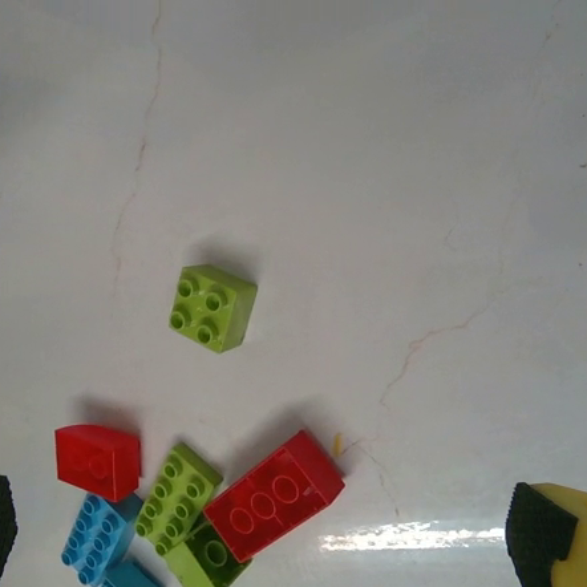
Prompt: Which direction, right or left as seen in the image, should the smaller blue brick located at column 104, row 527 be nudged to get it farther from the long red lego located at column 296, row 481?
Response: left

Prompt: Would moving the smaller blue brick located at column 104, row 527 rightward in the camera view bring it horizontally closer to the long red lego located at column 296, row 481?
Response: yes

